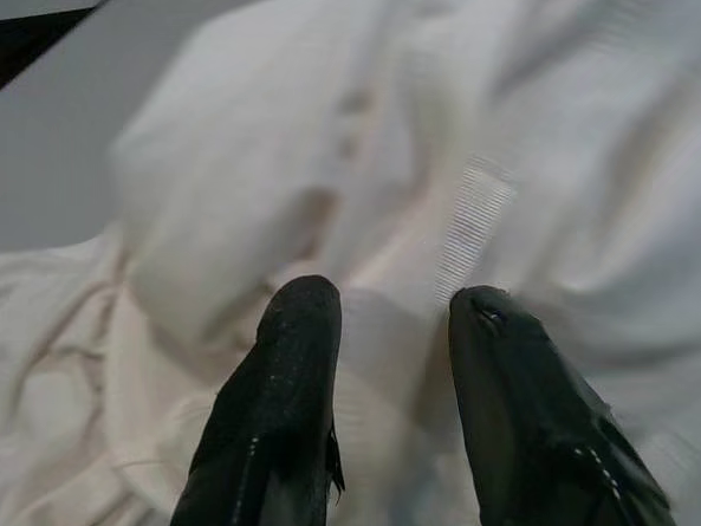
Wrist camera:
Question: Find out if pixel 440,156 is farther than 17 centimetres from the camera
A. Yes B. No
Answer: B. No

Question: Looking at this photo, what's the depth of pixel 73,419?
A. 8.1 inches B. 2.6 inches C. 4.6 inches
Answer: A. 8.1 inches

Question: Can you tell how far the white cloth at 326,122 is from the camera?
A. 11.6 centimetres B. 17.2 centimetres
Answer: A. 11.6 centimetres

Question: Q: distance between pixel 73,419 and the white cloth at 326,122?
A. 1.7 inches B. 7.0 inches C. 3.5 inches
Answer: B. 7.0 inches

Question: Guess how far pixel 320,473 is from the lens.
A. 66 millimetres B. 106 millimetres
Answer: A. 66 millimetres

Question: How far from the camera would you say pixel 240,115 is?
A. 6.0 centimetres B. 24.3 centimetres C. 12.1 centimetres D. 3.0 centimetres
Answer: C. 12.1 centimetres

